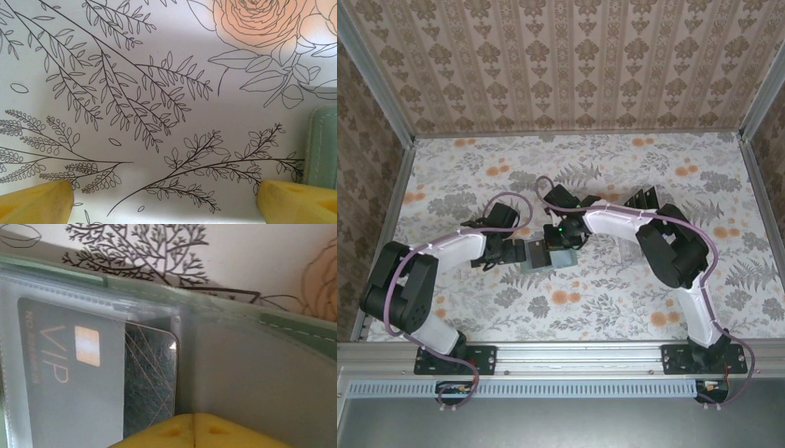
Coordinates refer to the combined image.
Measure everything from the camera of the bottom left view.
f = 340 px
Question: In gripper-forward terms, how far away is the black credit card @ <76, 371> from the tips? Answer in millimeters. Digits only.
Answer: 19

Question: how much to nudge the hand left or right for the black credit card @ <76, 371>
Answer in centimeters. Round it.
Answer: 4 to the left

